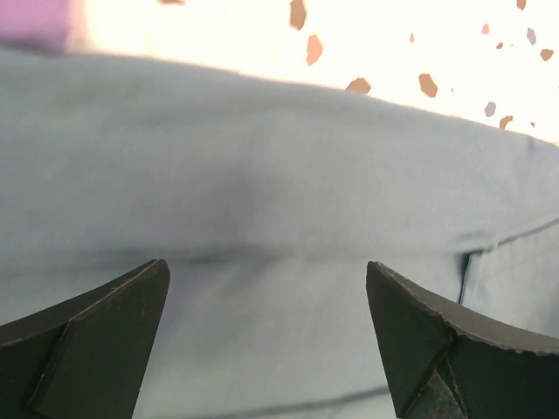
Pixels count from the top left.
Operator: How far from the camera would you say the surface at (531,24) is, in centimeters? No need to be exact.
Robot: ~29 centimeters
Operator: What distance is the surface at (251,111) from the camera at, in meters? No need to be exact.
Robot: ~0.20 meters
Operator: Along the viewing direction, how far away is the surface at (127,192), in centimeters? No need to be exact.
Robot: ~18 centimeters
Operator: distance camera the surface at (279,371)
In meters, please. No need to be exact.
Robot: ~0.22 meters
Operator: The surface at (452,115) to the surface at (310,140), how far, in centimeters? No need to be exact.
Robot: ~13 centimeters
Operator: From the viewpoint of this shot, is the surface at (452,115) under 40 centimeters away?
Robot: yep
